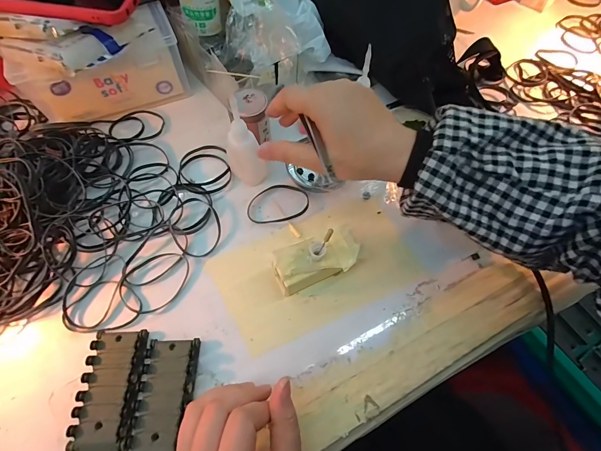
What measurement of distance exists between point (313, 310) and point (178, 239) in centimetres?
15.8

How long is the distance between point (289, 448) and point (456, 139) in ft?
0.79

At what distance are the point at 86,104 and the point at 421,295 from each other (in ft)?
1.46

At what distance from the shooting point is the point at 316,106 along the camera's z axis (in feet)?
0.83

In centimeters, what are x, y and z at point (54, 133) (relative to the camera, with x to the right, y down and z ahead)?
(-27.6, -10.3, 35.5)

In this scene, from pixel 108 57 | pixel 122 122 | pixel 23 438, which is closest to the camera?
pixel 23 438

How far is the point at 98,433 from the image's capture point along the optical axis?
0.25 metres

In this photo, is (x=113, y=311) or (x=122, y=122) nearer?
(x=113, y=311)

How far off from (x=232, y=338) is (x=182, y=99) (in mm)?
327

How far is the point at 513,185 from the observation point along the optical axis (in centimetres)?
22.6

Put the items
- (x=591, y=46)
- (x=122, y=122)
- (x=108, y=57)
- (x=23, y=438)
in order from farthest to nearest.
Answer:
(x=591, y=46) → (x=122, y=122) → (x=108, y=57) → (x=23, y=438)

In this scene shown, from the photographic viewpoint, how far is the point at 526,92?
17.76 inches

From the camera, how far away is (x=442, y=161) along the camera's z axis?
22.4cm

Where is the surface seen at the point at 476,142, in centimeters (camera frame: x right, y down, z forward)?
(12.7, -6.0, 22.7)

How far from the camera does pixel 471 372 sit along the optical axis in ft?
2.14

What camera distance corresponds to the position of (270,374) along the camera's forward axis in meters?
0.28

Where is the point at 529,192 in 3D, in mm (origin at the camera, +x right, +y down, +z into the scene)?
(164, -24, 226)

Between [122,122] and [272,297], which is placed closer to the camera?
[272,297]

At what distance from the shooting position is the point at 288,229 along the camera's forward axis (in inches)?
13.49

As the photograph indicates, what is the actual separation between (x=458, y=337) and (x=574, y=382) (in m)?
0.29

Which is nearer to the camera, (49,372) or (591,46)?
(49,372)

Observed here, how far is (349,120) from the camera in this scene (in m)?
0.25
